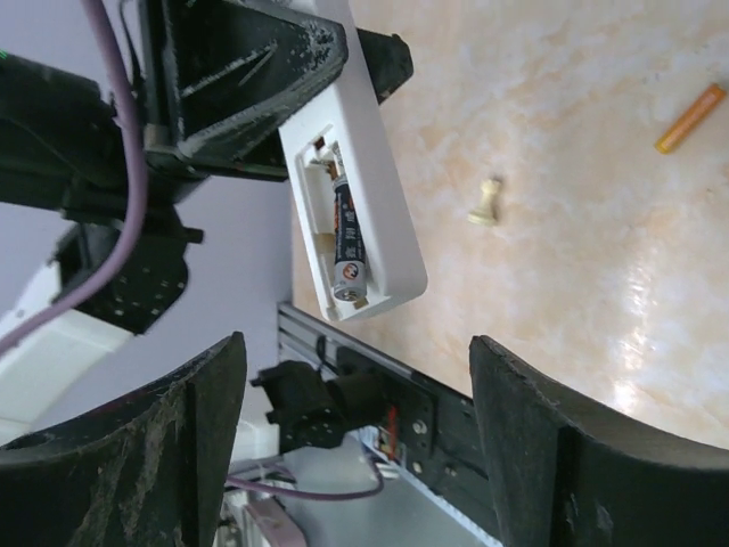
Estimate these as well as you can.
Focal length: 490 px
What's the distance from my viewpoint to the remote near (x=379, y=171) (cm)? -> around 15.7 cm
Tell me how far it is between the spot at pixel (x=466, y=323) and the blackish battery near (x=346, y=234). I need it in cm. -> around 32.5 cm
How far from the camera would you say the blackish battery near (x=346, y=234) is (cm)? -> around 15.5 cm
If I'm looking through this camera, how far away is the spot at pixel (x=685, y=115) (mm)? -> around 278 mm
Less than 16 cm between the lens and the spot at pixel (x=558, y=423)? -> yes
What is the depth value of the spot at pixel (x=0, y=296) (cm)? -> around 62.4 cm
